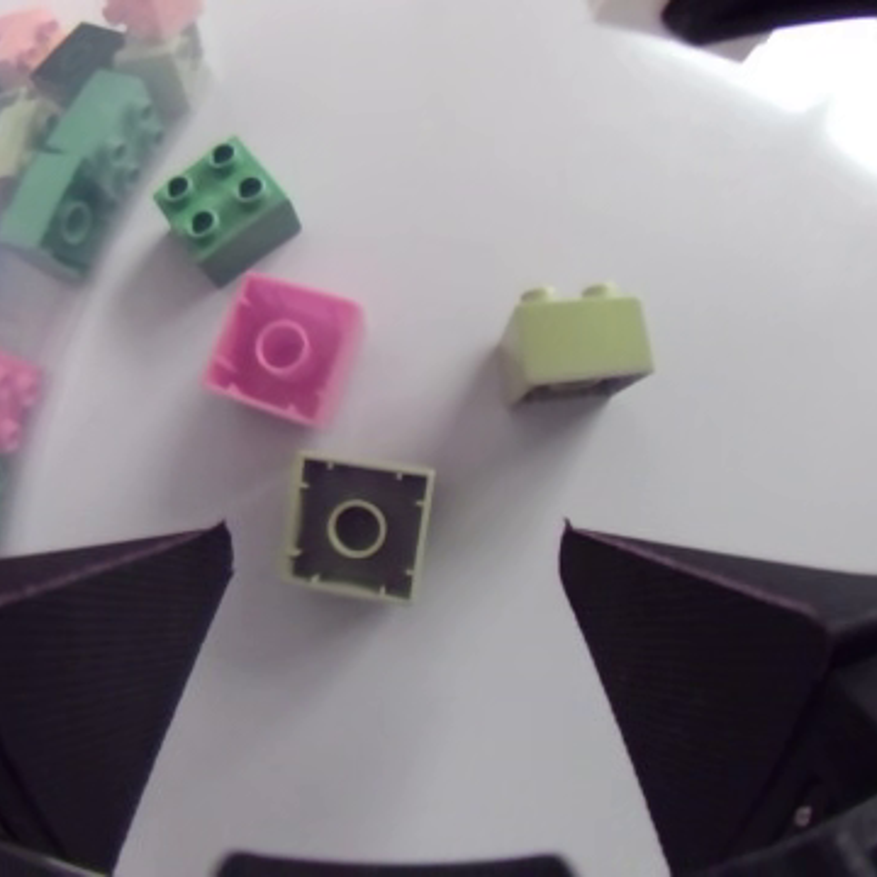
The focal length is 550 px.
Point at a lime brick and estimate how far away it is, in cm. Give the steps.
Location: (581, 344)
Edge pixels: (571, 297), (579, 390)
Apparent size = √((579 - 571)² + (390 - 297)²) = 93 px
Physical size ≈ 2.1 cm
Distance = focal length × physical size / apparent size = 550 × 2.1 / 93 = 12.4 cm
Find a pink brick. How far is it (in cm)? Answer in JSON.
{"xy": [283, 347], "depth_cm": 13.6}
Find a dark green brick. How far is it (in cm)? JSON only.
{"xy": [225, 200], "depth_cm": 14.2}
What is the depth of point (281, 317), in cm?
13.9
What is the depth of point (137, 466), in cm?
14.9
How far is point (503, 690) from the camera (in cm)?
13.4
